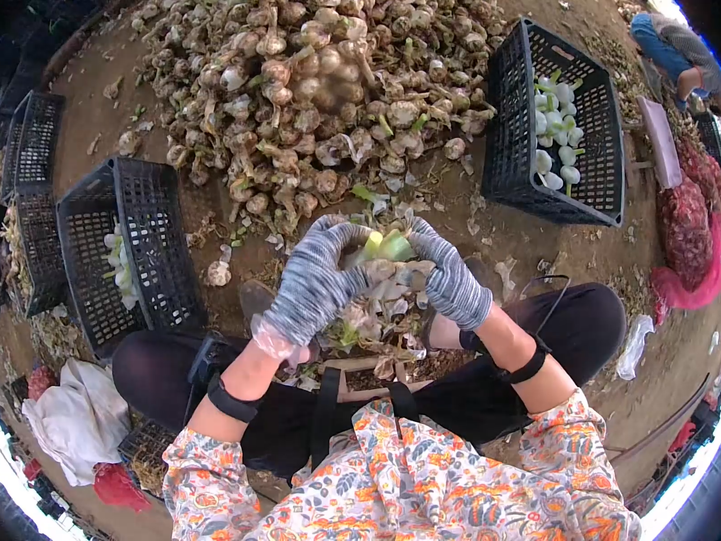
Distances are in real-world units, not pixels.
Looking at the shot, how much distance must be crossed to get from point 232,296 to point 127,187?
0.385 meters

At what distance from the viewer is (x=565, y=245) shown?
0.636m

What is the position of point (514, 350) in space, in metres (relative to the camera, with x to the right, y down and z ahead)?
(0.168, 0.086, 0.258)

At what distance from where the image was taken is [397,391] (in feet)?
1.416

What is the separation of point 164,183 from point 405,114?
0.604 m

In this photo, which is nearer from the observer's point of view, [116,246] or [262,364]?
[262,364]

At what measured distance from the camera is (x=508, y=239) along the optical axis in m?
0.638

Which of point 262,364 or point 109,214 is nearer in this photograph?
point 262,364

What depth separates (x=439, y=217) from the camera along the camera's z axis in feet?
2.073

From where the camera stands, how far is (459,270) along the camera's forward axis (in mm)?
246

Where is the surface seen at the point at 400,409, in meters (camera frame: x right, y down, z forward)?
(0.064, 0.217, 0.391)

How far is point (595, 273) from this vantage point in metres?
0.648

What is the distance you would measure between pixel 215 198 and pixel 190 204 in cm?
7.3

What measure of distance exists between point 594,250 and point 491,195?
0.437 meters

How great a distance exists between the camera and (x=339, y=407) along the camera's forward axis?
52.0 cm

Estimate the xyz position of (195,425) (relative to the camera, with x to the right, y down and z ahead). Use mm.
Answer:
(-186, 177, 236)

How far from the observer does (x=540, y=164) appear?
1.740 feet

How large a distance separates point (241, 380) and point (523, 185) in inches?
22.79

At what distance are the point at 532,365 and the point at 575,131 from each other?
65.0 cm

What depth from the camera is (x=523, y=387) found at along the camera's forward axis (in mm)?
278
